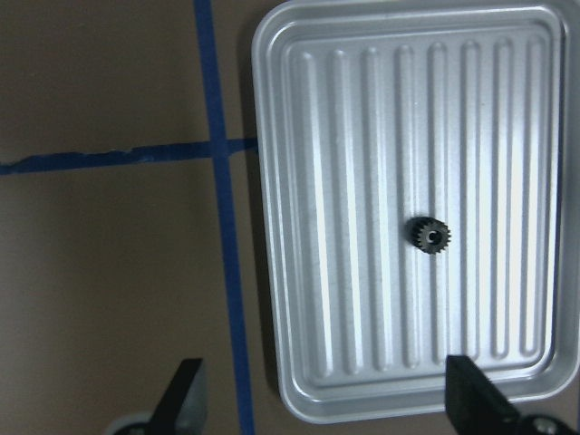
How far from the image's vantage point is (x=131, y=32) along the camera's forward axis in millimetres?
242

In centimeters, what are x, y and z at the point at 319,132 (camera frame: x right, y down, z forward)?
(1.7, -5.1, 25.6)

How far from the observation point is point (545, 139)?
263 millimetres

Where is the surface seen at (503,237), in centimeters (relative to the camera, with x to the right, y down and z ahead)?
(13.7, 1.3, 27.2)

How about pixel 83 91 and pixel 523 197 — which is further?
pixel 523 197

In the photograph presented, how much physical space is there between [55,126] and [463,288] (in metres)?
0.273

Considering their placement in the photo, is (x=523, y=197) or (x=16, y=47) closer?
(x=16, y=47)

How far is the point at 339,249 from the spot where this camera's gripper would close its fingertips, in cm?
11.6

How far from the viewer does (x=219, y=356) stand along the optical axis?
0.277 m

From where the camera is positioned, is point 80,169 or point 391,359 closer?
point 80,169

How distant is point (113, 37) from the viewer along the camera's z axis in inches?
9.53

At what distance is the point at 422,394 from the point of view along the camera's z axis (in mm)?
286

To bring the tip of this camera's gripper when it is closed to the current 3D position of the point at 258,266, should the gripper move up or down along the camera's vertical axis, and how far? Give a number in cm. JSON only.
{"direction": "up", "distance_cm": 2.6}

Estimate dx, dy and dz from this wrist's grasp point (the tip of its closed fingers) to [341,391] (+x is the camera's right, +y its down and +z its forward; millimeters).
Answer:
(21, 59, 124)

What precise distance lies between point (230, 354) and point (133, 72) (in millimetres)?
185

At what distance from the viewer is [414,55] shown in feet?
0.825

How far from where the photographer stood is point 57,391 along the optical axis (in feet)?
0.904

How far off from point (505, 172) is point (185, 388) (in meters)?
0.232

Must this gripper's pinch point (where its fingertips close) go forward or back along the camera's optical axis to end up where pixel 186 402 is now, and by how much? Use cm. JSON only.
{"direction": "back", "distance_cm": 4.0}

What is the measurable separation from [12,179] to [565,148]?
0.341 meters

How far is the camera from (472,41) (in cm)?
25.1

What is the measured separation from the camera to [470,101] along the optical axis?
0.257 m

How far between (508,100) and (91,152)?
0.836 feet

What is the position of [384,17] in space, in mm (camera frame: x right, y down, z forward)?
(54, -117, 246)

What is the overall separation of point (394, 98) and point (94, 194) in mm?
191
